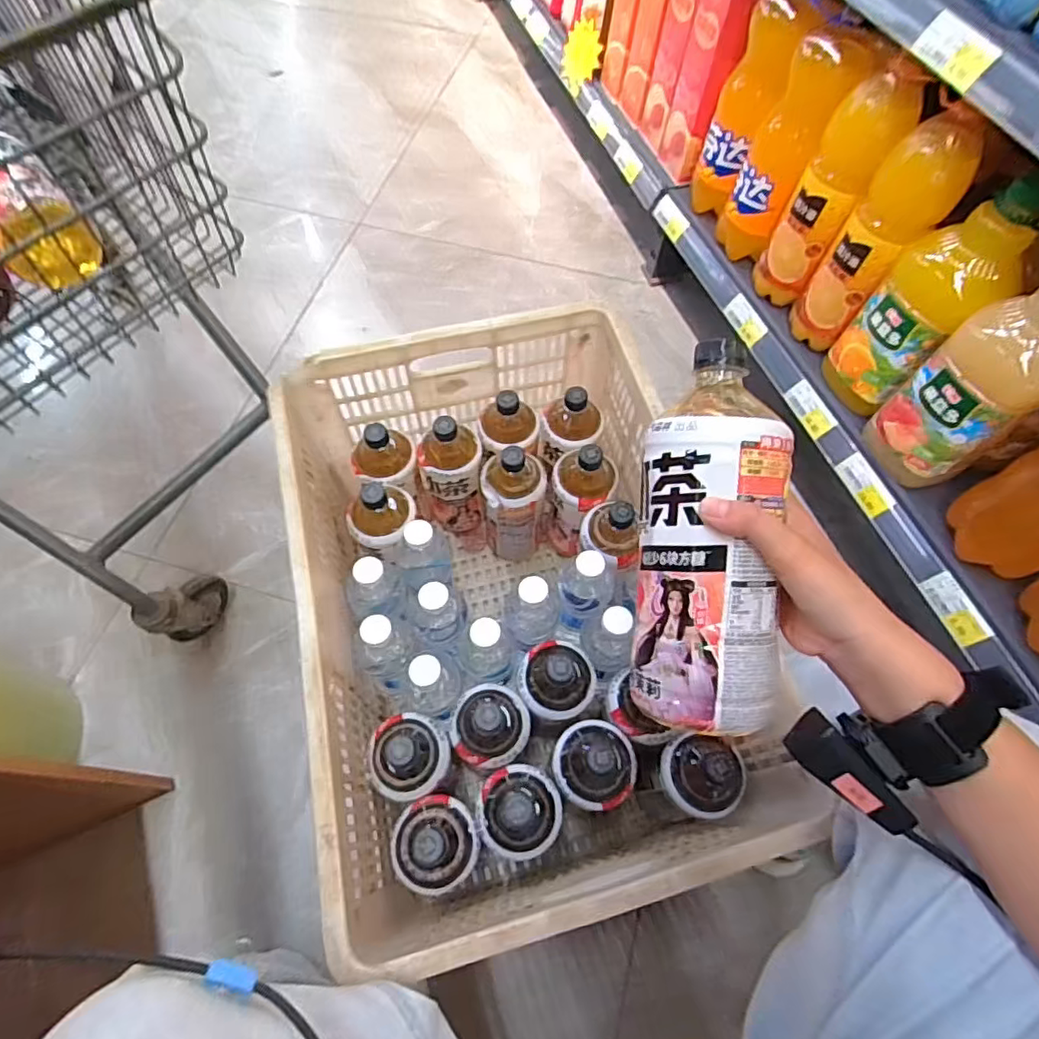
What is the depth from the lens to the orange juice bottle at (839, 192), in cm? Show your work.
Edge pixels: (915, 64), (755, 294)
Actual size parallel to the image plane ≈ 37.6 cm
Apparent size = √((915 - 755)² + (294 - 64)²) = 280 px
Focal length ≈ 600 px
Depth = focal length · actual size / apparent size = 600 · 37.6 / 280 = 80.6 cm
